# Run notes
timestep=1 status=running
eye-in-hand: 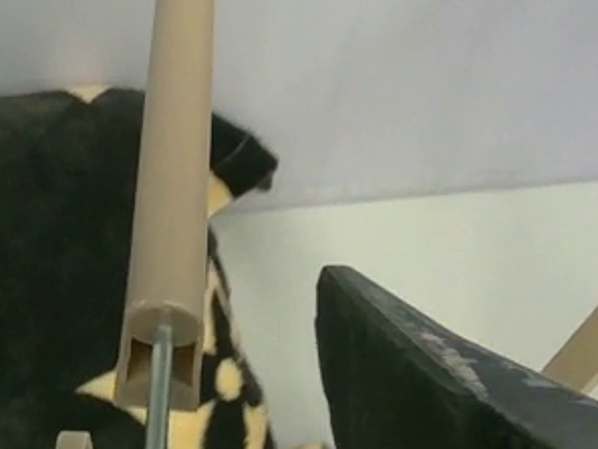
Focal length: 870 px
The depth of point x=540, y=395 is 99 mm.
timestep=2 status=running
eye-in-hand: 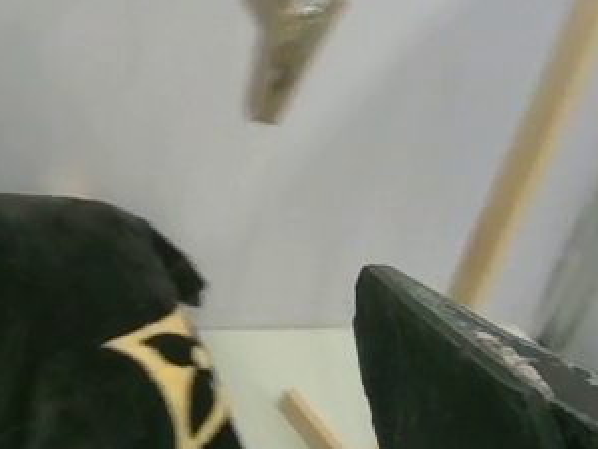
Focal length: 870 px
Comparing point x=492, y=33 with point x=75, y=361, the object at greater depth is point x=492, y=33.
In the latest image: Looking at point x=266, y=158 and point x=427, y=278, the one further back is point x=427, y=278.
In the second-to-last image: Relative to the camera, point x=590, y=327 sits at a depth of 499 mm.
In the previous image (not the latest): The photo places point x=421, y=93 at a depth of 721 mm.
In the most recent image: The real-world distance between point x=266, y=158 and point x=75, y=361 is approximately 370 mm.
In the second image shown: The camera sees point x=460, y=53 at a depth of 939 mm.
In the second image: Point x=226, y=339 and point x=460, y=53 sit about 388 mm from each other.
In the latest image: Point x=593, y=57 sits 614 mm from the camera.
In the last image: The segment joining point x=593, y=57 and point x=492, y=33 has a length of 341 mm.
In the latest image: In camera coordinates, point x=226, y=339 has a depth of 966 mm.
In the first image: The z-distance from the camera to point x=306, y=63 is 658 mm.
